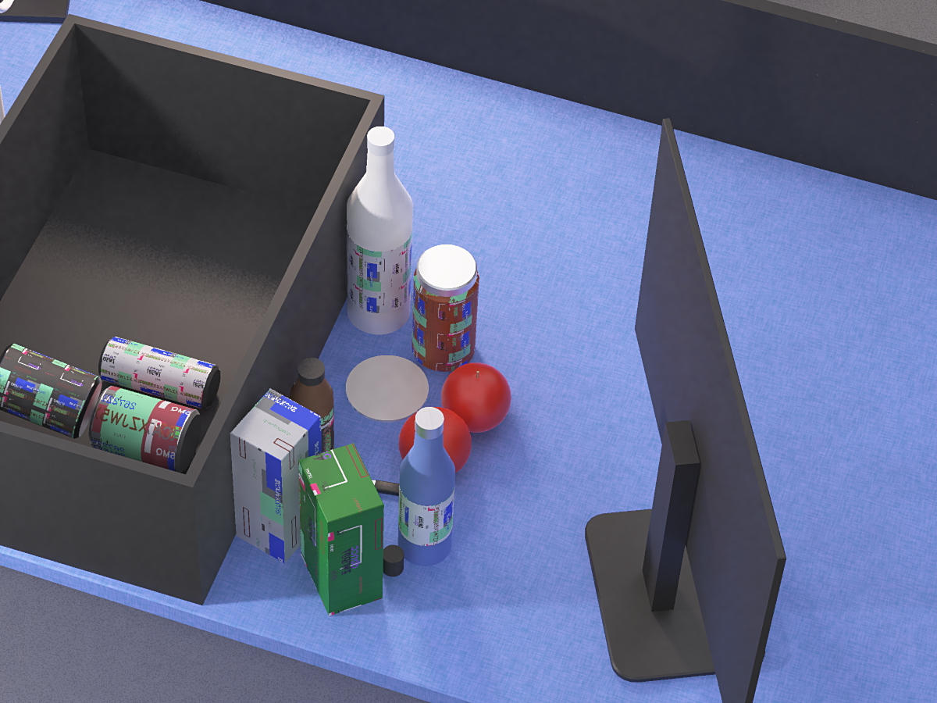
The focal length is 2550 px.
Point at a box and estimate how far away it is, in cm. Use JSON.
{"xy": [272, 472], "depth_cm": 270.8}
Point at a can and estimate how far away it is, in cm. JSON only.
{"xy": [145, 429], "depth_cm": 285.2}
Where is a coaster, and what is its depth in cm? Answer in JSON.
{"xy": [386, 388], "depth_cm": 298.5}
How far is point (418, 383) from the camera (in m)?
2.99
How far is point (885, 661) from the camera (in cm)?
277.8
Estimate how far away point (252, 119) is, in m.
3.07
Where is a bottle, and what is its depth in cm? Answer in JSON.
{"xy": [426, 494], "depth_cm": 272.8}
